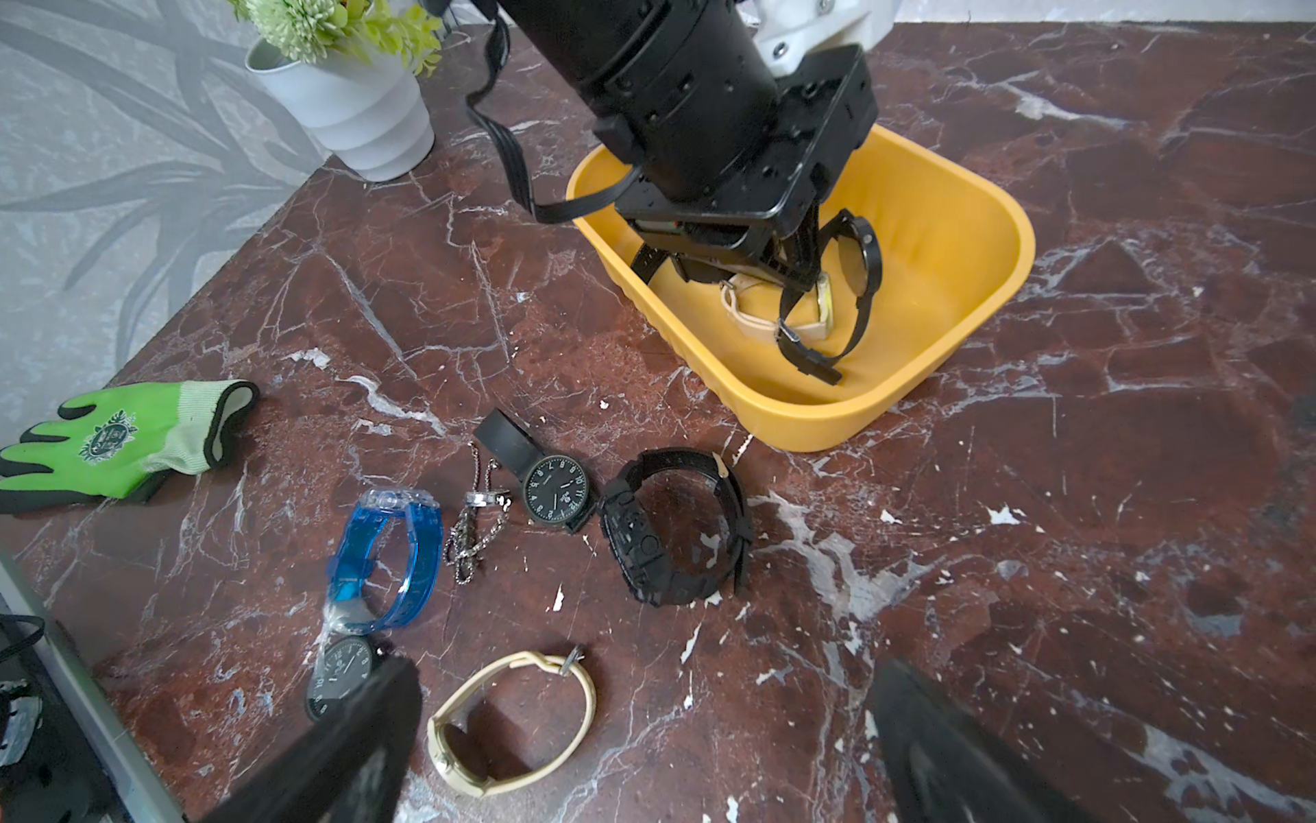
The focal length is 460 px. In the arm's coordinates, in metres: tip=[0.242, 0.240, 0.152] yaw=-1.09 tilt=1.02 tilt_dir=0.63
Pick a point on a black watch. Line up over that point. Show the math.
Black watch: pixel (858, 258)
Where the gripper would land: (719, 697)
Gap right in the picture ≈ 0.093 m
Gap up in the picture ≈ 0.184 m
Picture right, in the arm's axes = (cos(yaw), sin(yaw)) = (cos(-1.09), sin(-1.09)) = (0.462, -0.887)
Picture up, in the arm's axes = (-sin(yaw), cos(yaw)) = (0.887, 0.462)
Move = gap right · picture right + gap up · picture up = 0.093 · (0.462, -0.887) + 0.184 · (0.887, 0.462) = (0.206, 0.003) m
Goal = tip + move = (0.242, 0.240) + (0.206, 0.003) = (0.448, 0.243) m
Length of the move = √(0.206² + 0.003²) = 0.206 m
Lined up to begin with (within 0.02 m)? 0.206 ≥ 0.02, so no
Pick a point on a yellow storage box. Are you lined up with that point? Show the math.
Yellow storage box: pixel (981, 234)
Where the gripper would land: (719, 697)
Gap right in the picture ≈ 0.153 m
Gap up in the picture ≈ 0.189 m
Picture right, in the arm's axes = (cos(yaw), sin(yaw)) = (cos(-1.09), sin(-1.09)) = (0.462, -0.887)
Picture up, in the arm's axes = (-sin(yaw), cos(yaw)) = (0.887, 0.462)
Move = gap right · picture right + gap up · picture up = 0.153 · (0.462, -0.887) + 0.189 · (0.887, 0.462) = (0.238, -0.048) m
Goal = tip + move = (0.242, 0.240) + (0.238, -0.048) = (0.480, 0.192) m
Length of the move = √(0.238² + (-0.048)²) = 0.243 m
Lined up (within 0.02 m)? 0.243 ≥ 0.02, so no
